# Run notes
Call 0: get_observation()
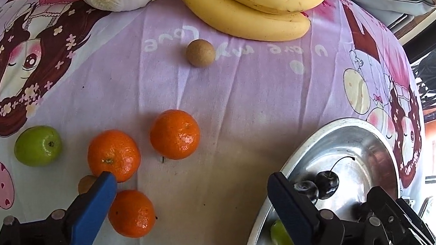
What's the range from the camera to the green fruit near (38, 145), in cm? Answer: 12.2
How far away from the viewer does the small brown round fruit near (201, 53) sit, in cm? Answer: 15.4
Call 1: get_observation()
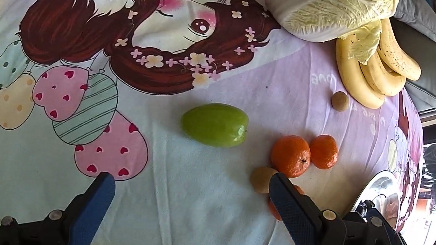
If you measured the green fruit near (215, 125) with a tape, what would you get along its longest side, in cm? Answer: 5.3
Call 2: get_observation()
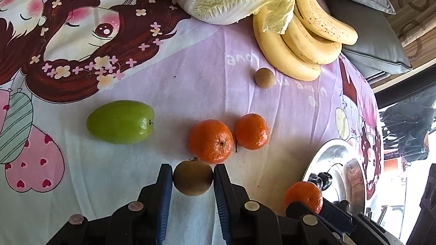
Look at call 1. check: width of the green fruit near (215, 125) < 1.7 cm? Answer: no
